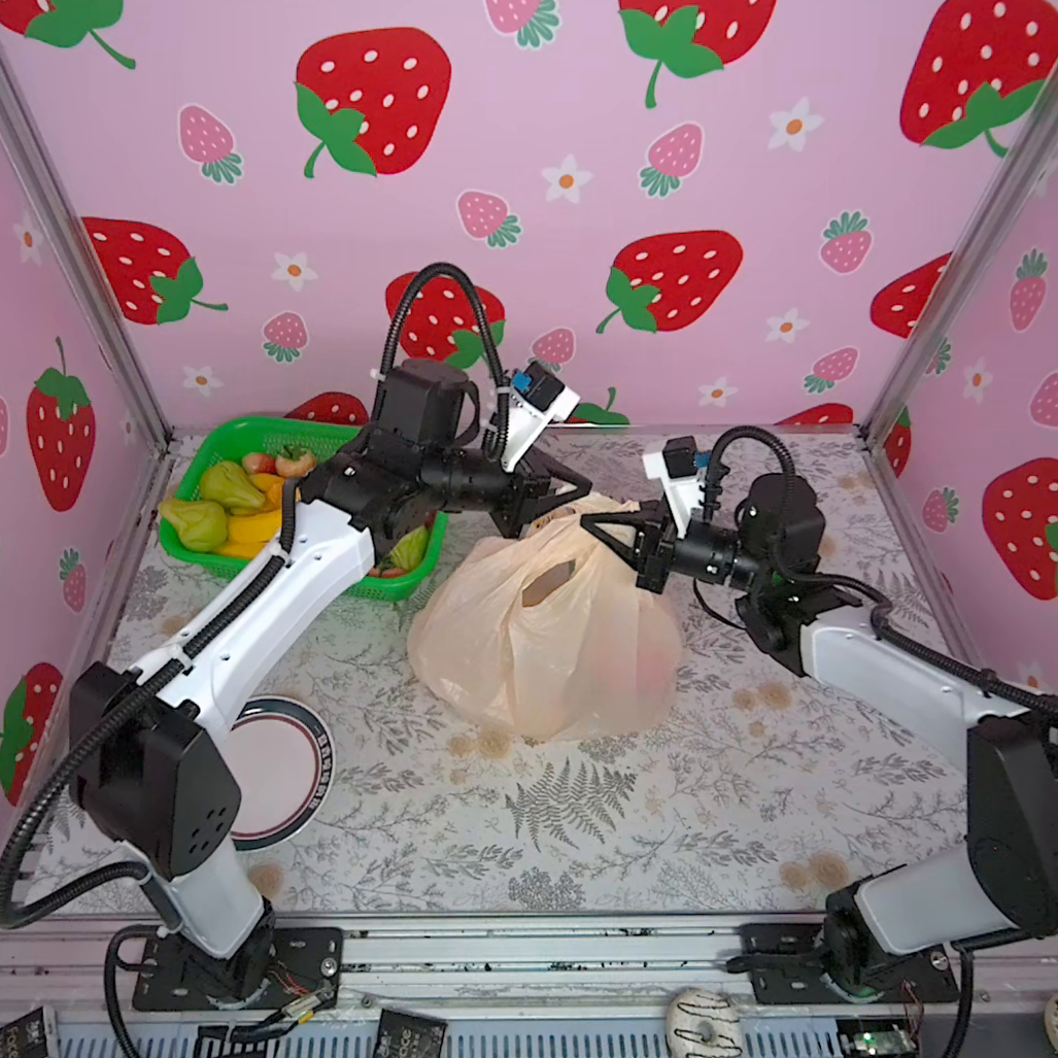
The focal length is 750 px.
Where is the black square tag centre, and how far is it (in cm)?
(406, 1043), 69.6 cm
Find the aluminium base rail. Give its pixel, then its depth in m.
(427, 994), 0.743 m
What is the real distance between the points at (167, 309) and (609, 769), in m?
0.88
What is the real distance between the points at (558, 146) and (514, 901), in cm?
87.2
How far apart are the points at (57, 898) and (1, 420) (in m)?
0.62
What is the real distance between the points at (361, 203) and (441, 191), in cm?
10.5
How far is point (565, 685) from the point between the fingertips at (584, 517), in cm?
18.5
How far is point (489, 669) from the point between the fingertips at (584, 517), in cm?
19.5
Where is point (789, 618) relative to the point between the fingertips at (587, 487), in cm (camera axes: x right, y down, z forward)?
16.4, 11.5, -7.9
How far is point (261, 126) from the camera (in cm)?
90.7
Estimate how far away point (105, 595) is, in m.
1.09
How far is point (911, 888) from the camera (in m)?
0.59
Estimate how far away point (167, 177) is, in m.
0.94
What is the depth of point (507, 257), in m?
1.03
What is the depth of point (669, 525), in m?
0.73
